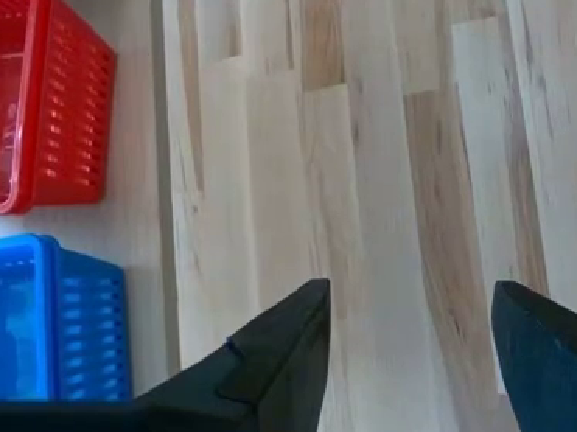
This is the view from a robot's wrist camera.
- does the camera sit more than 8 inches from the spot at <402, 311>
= Yes.
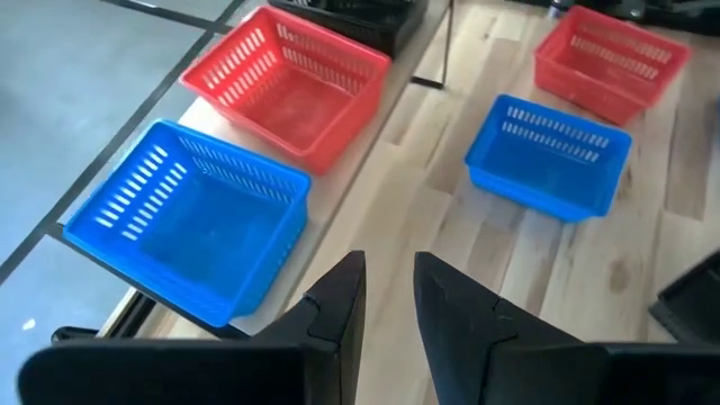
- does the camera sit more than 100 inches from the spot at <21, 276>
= No.
